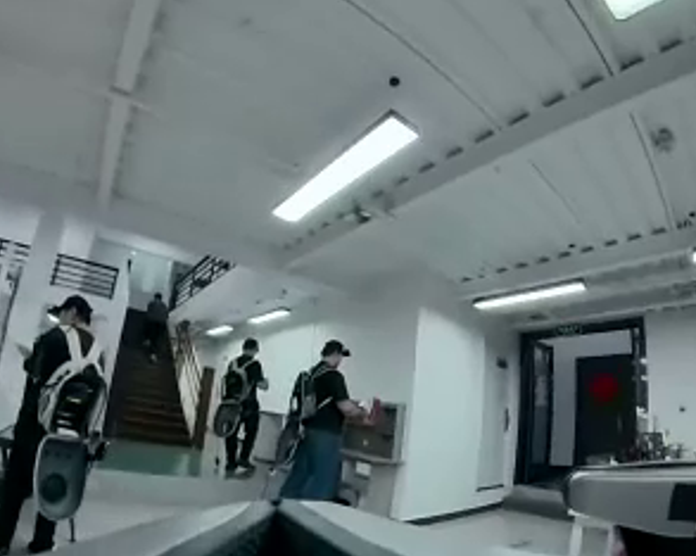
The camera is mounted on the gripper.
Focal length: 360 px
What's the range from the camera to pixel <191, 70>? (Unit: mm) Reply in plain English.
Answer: The depth of pixel <191, 70> is 1841 mm.
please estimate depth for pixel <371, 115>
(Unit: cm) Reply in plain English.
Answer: Pixel <371, 115> is at a depth of 221.7 cm.
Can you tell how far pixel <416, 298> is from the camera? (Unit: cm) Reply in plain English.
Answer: Pixel <416, 298> has a depth from the camera of 407.2 cm.
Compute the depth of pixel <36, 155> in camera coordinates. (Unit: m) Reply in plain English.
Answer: Pixel <36, 155> appears at a camera distance of 2.372 m.
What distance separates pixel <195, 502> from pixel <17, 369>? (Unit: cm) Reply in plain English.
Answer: From pixel <195, 502> to pixel <17, 369> it is 208.9 cm.
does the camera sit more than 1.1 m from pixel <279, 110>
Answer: Yes
